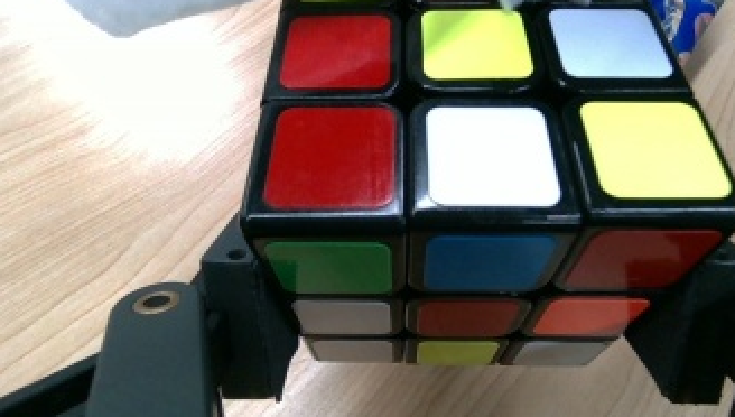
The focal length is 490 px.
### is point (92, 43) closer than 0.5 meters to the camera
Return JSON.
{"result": true}

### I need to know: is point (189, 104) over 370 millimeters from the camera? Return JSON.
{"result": false}

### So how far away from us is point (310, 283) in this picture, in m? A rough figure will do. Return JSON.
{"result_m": 0.06}

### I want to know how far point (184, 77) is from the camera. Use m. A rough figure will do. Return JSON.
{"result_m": 0.22}

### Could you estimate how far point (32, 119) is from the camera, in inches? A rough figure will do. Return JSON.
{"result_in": 8}

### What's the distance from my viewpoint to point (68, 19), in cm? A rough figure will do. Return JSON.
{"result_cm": 25}

